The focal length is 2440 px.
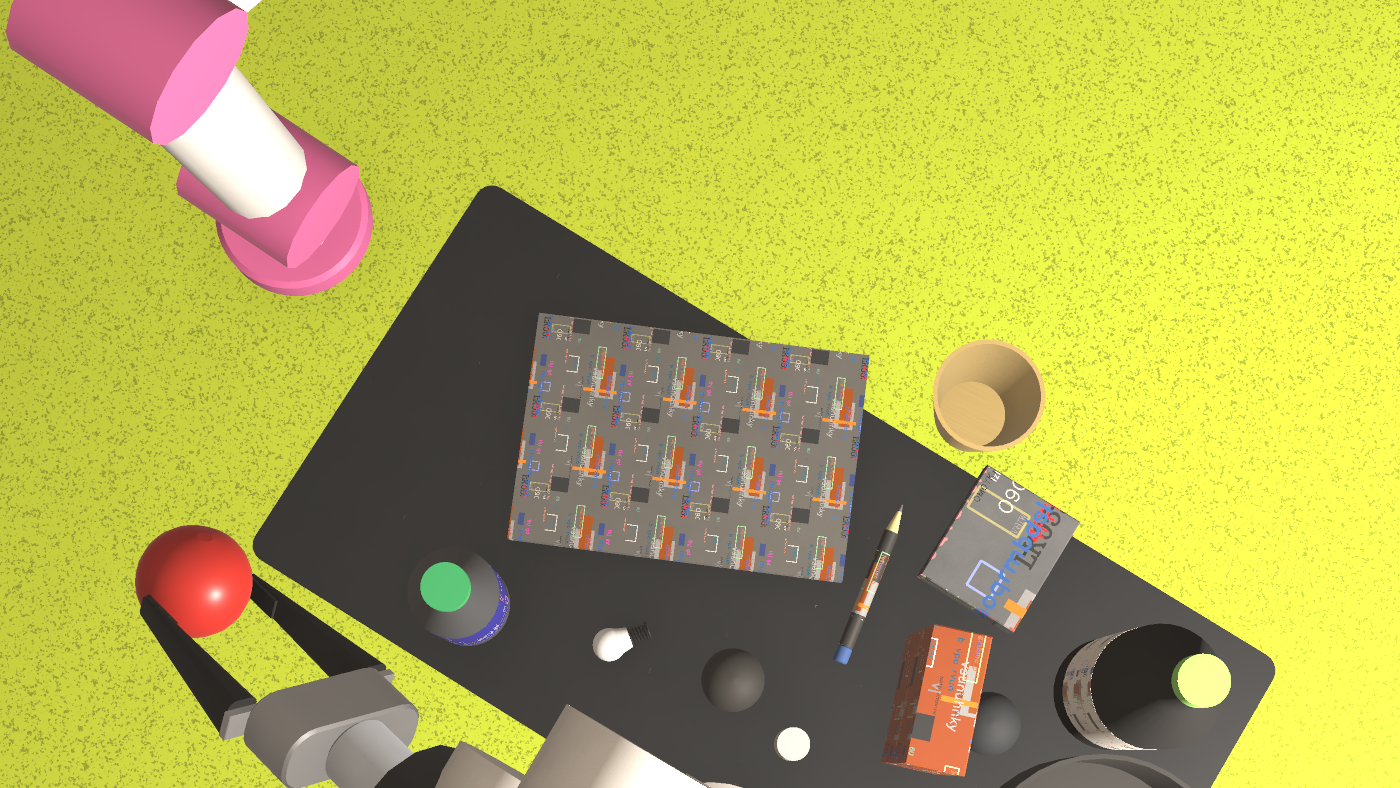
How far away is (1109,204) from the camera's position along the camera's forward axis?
1.715m

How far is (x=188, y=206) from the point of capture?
1.707 metres

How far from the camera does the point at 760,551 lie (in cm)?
166.0

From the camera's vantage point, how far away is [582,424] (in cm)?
167.1

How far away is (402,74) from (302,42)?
0.245 feet

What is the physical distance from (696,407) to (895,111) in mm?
257

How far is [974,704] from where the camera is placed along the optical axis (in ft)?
4.891

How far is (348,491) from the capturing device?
1.677 m

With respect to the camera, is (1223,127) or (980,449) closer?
(980,449)

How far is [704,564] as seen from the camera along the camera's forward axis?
1671 mm

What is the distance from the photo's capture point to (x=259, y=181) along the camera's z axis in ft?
4.780

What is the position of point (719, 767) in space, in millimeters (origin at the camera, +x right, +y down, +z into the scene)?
(13, 253, 1652)

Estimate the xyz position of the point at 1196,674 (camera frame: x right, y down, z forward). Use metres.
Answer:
(0.278, 0.157, 1.365)

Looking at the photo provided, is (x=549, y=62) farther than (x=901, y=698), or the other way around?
(x=549, y=62)

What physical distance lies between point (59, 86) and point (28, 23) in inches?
21.82

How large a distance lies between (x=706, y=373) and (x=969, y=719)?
1.071ft

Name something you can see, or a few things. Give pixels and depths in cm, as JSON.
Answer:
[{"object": "bottle", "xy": [1141, 689], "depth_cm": 143.9}, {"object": "box", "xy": [998, 549], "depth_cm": 165.0}]
